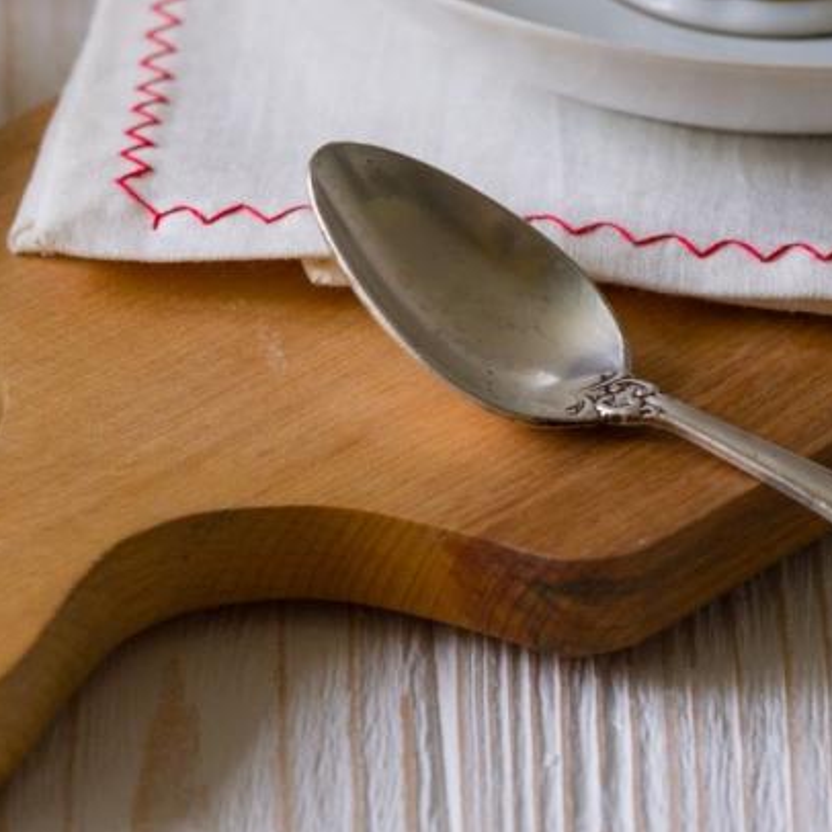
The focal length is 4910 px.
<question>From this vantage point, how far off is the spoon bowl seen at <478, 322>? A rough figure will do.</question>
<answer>0.57 m</answer>
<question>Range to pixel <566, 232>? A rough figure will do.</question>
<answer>0.59 m</answer>
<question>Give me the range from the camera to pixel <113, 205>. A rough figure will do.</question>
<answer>0.59 m</answer>
